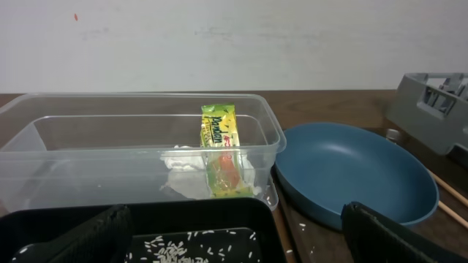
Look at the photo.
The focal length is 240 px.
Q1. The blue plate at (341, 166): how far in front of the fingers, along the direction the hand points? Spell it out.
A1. nine inches

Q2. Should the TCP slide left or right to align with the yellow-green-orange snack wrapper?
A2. left

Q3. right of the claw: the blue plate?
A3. yes

